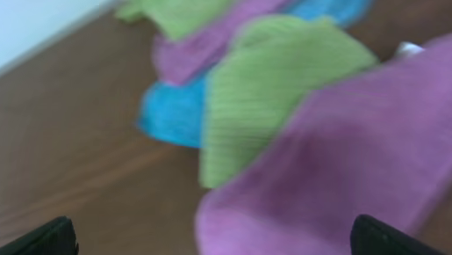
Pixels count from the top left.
**What move do the gripper fingers need, in their own frame, to reach the cloth at pixel (292,54)? Roughly is fine.**
58 millimetres right, 39 millimetres up, 134 millimetres forward

